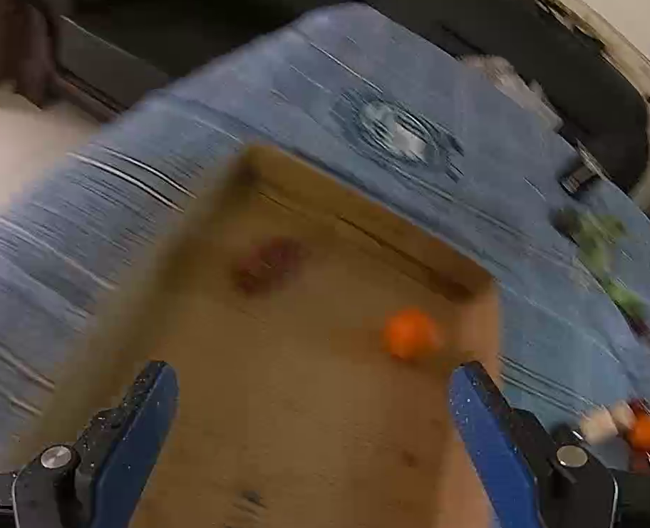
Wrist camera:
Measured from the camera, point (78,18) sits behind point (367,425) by 0.68 meters.
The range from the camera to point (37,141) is 1.10 meters.
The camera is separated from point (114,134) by 0.27 meters.
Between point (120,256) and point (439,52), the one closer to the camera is point (120,256).
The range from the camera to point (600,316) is 0.40 meters.
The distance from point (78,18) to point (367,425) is 1.23 meters.
